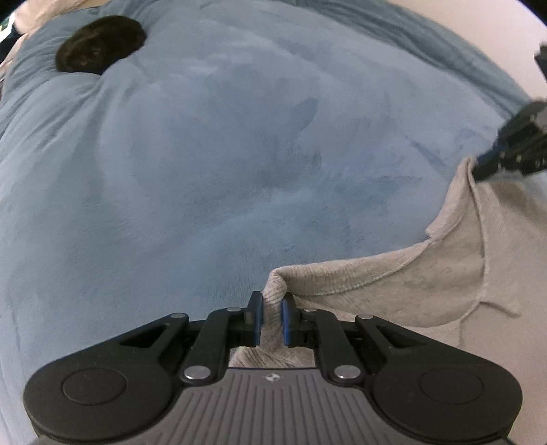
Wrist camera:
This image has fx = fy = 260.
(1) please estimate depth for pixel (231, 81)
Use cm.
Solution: 26.9 centimeters
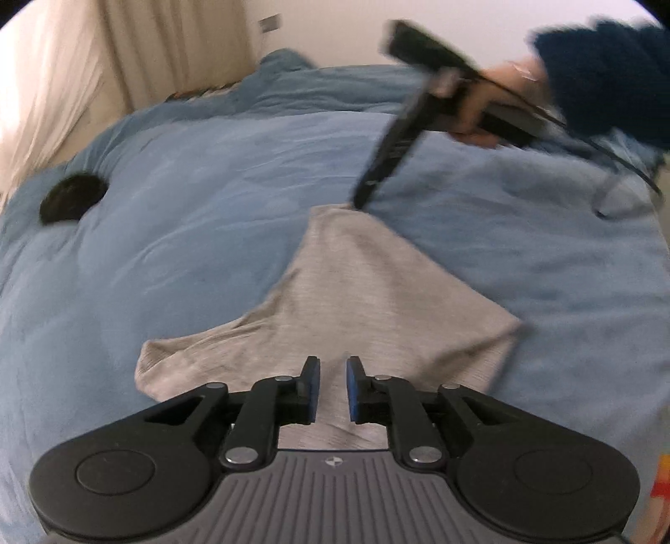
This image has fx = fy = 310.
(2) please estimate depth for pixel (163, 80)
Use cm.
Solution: 114.0 centimeters
